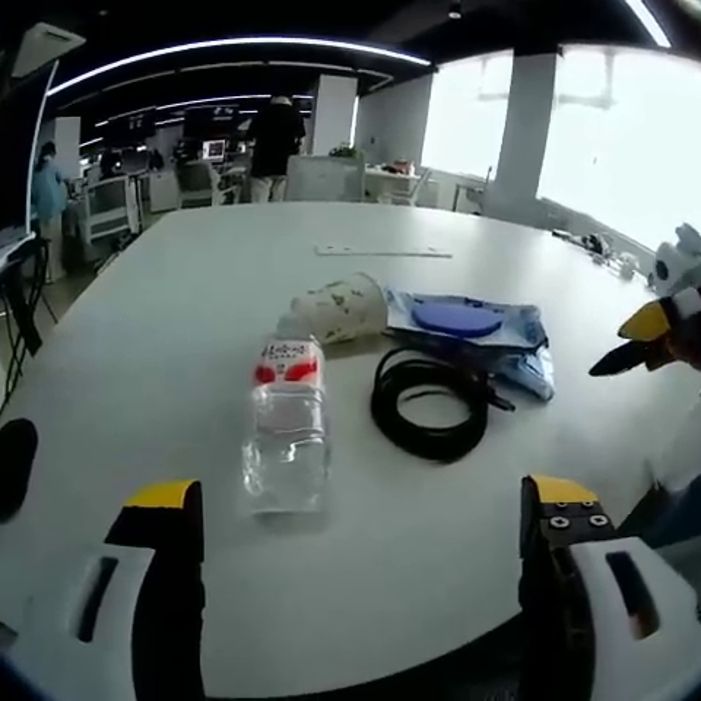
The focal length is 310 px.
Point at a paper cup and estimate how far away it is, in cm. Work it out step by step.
Position in the image: (346, 310)
Edges: (330, 283), (351, 338)
Size in pixels = sqrt((351 - 330)^2 + (338 - 283)^2) = 59 px
Real size ≈ 5.8 cm
Distance = focal length * real size / size in pixels = 310 * 5.8 / 59 = 30.5 cm
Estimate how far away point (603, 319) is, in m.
0.503
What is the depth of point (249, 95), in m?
4.104
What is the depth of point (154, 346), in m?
0.285
